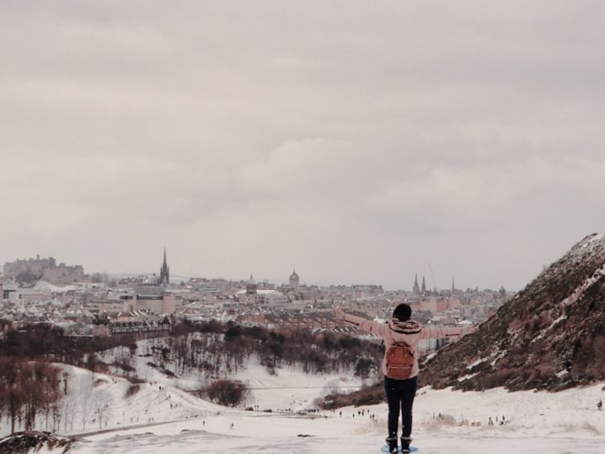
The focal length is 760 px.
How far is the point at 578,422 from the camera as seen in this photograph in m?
14.5

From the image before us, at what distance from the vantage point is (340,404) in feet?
148

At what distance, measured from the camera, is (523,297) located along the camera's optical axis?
4773cm

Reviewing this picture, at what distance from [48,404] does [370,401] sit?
39.1 m

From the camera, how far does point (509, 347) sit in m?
35.9

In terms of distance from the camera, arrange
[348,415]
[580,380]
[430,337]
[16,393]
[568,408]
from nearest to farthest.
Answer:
[430,337]
[568,408]
[580,380]
[348,415]
[16,393]

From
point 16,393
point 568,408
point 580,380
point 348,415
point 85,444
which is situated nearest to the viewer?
point 85,444

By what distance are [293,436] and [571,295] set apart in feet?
90.3

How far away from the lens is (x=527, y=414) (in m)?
18.4

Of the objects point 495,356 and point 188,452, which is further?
point 495,356

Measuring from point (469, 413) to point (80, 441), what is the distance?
486 inches

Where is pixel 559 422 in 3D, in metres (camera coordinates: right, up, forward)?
(5.32, -4.04, 15.33)

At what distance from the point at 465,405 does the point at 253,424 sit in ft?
27.7

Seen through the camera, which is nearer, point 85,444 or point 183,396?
point 85,444

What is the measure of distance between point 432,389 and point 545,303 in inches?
395

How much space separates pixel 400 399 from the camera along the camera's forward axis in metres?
9.63

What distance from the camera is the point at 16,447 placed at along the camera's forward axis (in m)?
13.3

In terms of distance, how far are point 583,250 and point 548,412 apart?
3045cm

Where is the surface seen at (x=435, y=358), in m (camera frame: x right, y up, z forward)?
(8.74, -8.57, 49.02)

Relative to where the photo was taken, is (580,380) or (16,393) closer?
(580,380)

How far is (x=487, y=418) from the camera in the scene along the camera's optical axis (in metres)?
19.8

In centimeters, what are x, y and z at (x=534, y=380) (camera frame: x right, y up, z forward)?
(815, -537, 2603)

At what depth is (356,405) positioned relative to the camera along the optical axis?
37.5 m
